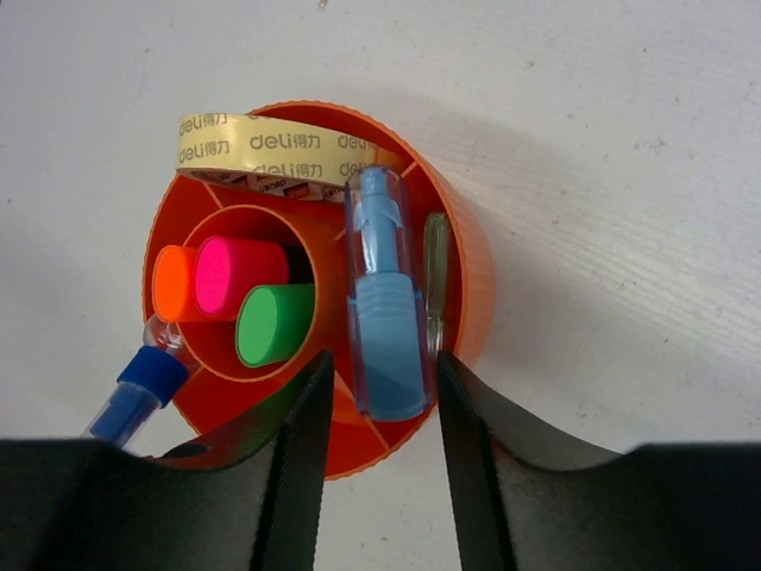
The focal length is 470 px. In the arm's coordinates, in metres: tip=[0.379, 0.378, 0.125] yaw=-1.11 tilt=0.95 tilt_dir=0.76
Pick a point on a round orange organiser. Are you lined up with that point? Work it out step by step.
Round orange organiser: at (471, 302)
Spot straight below the gripper: (385, 349)
Gap right in the picture ≈ 0.022 m
Gap up in the picture ≈ 0.015 m
Picture right, in the arm's axes = (cos(yaw), sin(yaw)) = (cos(-1.11), sin(-1.11)) = (0.445, -0.896)
Picture up, in the arm's axes = (-sin(yaw), cos(yaw)) = (0.896, 0.445)
Move = gap right × picture right + gap up × picture up = 0.022 × (0.445, -0.896) + 0.015 × (0.896, 0.445) = (0.023, -0.013) m
Target = tip + move = (0.379, 0.378) + (0.023, -0.013) = (0.402, 0.365) m
Distance to move = √(0.023² + (-0.013)²) = 0.026 m
Lined up (within 0.02 m)? 0.026 ≥ 0.02, so no
